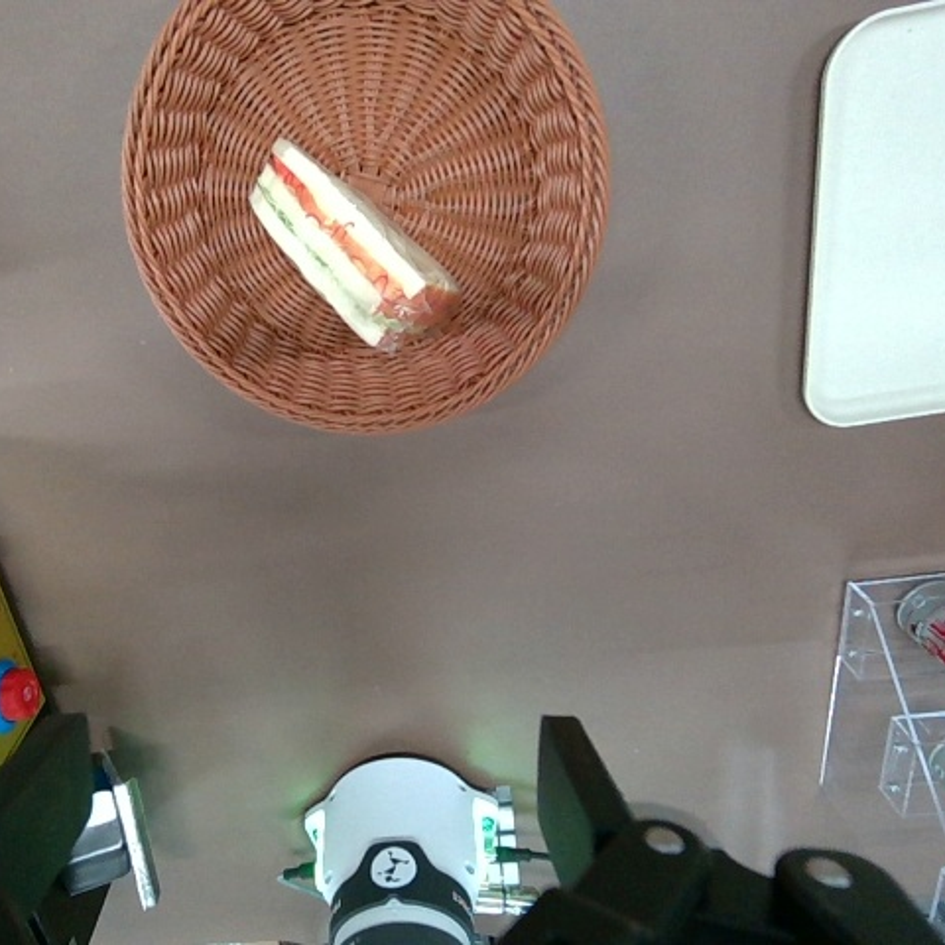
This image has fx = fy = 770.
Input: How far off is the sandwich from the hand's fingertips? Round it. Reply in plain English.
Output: About 33 centimeters straight-line.
